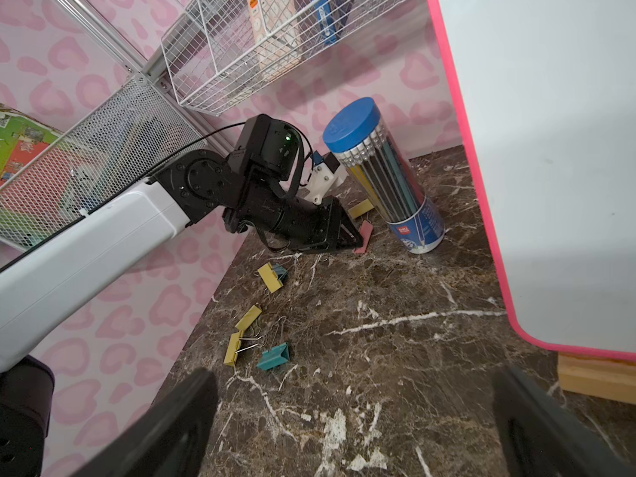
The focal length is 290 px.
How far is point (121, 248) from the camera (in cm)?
25.9
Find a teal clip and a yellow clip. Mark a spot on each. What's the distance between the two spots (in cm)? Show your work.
Teal clip: pixel (276, 356), depth ≈ 44.1 cm
Yellow clip: pixel (271, 279), depth ≈ 54.6 cm
Offset in the image plane ≈ 9.7 cm
Depth offset = 54.6 - 44.1 = 10.5 cm
Distance = √(offset in the image plane² + depth offset²) = √(9.7² + 10.5²) = 14.3 cm
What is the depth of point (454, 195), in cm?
43.8
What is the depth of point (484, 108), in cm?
17.1
